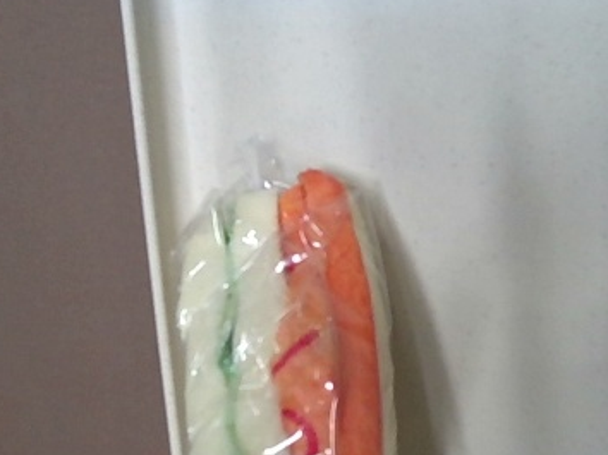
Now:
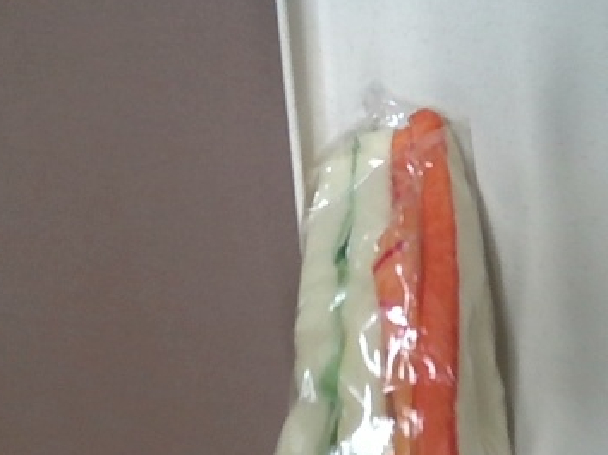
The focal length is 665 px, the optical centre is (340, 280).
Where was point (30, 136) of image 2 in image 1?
out of view
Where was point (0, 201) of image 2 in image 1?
out of view
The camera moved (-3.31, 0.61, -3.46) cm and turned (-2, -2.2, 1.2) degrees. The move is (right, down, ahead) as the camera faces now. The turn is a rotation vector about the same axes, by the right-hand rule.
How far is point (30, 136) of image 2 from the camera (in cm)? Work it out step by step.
In image 1: out of view, so can't triangulate
Depth ~ 26.1 cm
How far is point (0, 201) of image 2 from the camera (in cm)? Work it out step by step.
In image 1: out of view, so can't triangulate
Depth ~ 27.3 cm
